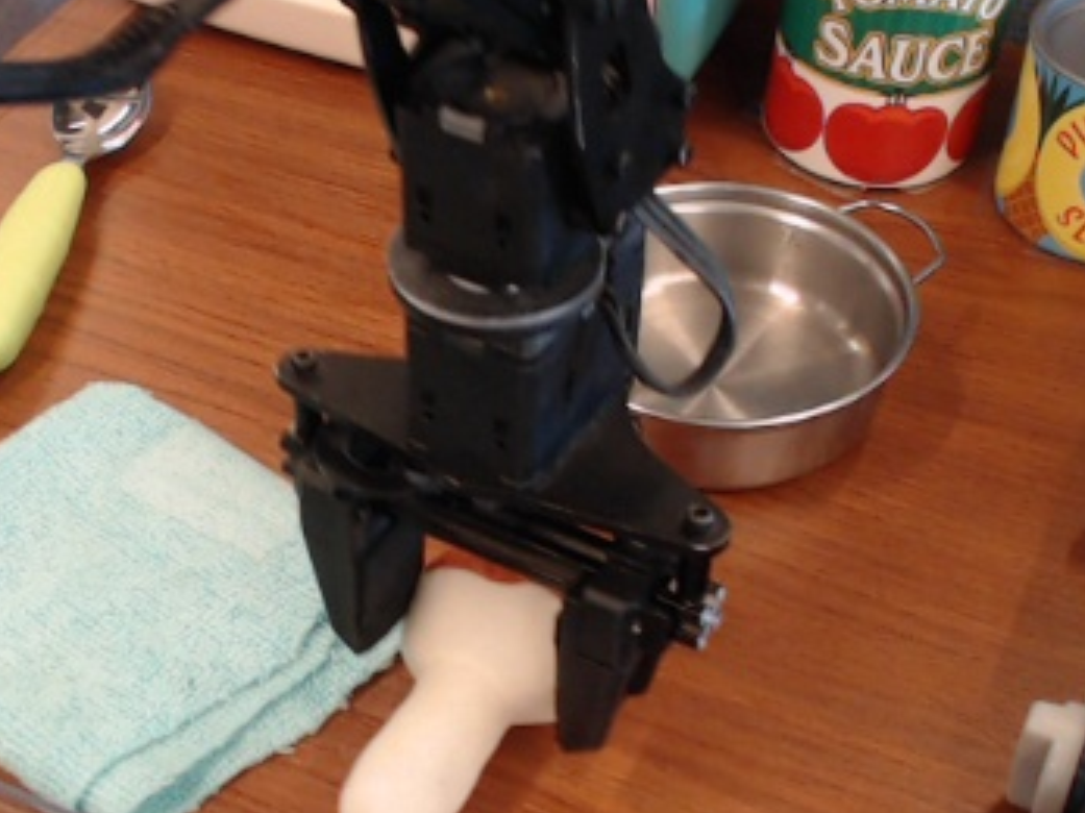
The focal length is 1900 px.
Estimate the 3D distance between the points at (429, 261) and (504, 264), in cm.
1.6
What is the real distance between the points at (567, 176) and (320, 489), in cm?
9.7
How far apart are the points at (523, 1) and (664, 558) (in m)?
0.124
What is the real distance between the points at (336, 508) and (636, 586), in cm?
6.7
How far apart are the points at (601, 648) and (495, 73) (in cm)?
11.4
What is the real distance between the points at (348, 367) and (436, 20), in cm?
10.6
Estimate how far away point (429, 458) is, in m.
0.373
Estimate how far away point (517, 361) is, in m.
0.343
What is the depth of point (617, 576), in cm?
36.8
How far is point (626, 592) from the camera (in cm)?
36.6
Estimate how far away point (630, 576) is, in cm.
36.8
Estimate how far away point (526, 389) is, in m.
0.348
